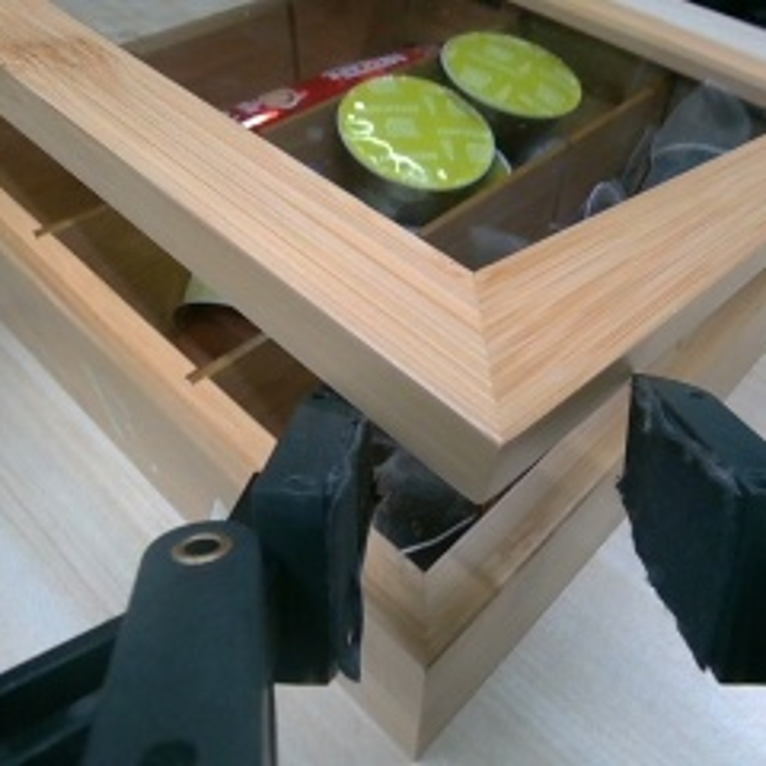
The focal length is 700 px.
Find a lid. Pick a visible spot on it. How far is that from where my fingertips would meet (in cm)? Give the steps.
Where the fingertips would meet: pixel (494, 422), depth ≈ 11.2 cm
Lid: pixel (502, 71), depth ≈ 25.0 cm
Forward = object depth - fingertip depth = 25.0 - 11.2 = 13.8 cm
Right of the fingertips ≈ 1.4 cm
Down from the fingertips ≈ -11.9 cm
Straight-line distance = √(forward² + right² + down²) = √(13.8² + 1.4² + (-11.9)²) = 18.3 cm
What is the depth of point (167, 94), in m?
0.139
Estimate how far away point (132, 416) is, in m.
0.181
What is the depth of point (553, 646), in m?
0.194
